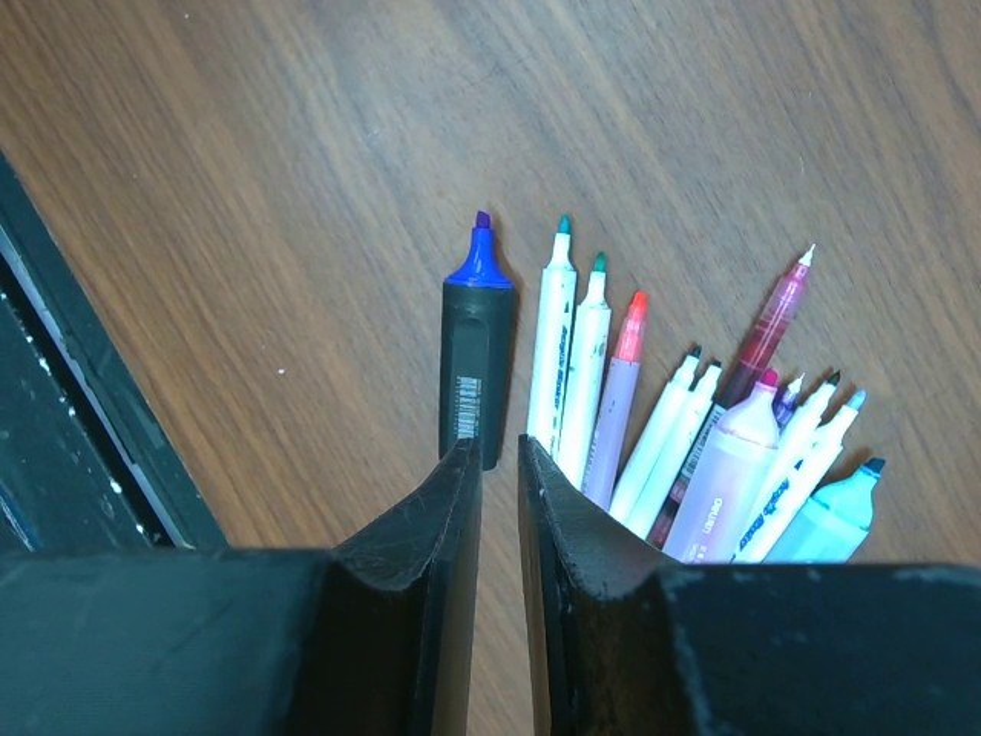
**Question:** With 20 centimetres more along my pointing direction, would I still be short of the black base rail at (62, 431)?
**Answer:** no

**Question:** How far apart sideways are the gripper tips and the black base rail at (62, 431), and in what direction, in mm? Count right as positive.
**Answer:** -211

